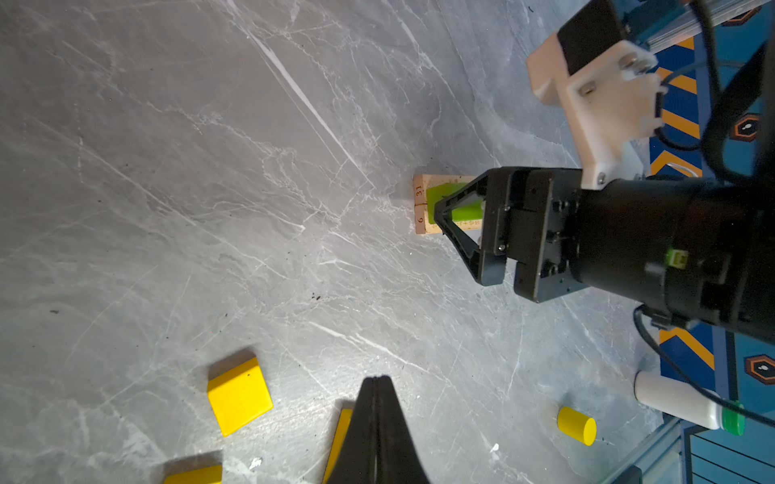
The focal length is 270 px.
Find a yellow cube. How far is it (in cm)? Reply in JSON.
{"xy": [238, 392], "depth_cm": 16.8}
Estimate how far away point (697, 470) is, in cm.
54.2
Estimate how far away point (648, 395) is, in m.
0.446
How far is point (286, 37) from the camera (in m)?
0.202
